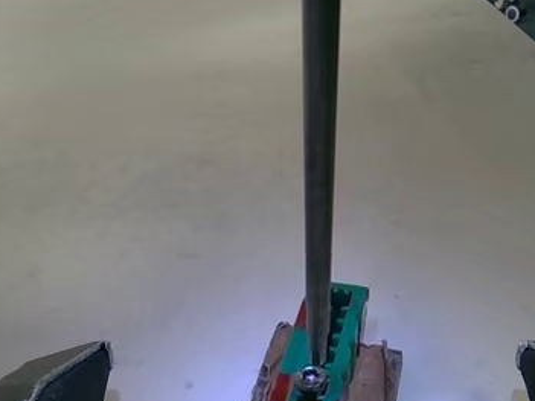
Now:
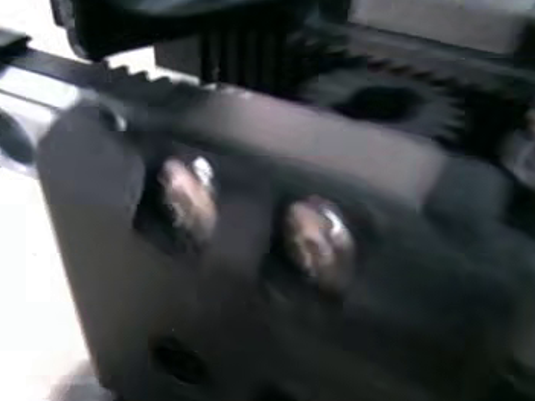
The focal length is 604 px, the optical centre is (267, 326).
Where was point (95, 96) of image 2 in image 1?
moved
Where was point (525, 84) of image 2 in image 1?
out of view
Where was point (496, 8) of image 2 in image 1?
out of view
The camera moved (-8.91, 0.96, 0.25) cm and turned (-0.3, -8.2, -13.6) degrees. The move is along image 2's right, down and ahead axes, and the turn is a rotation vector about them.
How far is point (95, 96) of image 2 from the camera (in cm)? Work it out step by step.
Same point in image 1: it moved, so can't triangulate
Depth by eye ≈ 6.0 cm
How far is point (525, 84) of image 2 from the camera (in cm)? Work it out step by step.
Same point in image 1: out of view, so can't triangulate
Depth by eye ≈ 6.0 cm
